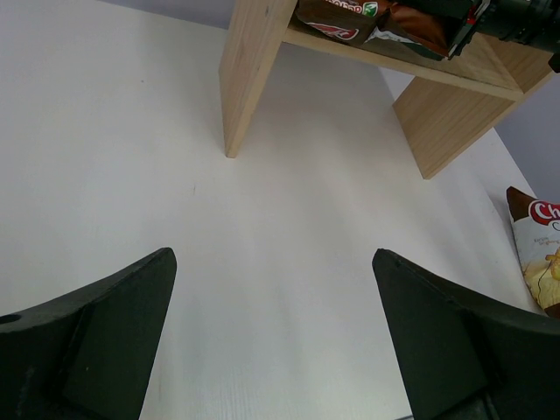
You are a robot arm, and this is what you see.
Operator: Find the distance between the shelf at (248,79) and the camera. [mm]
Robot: 417 millimeters
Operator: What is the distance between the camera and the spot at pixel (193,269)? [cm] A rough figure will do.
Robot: 41 centimeters
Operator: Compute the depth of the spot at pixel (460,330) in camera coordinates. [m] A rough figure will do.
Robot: 0.08 meters
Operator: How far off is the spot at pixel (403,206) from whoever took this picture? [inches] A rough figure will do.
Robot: 23 inches
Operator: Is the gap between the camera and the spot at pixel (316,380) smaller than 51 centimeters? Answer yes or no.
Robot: yes
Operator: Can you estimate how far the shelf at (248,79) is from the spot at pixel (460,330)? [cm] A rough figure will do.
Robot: 40 centimeters
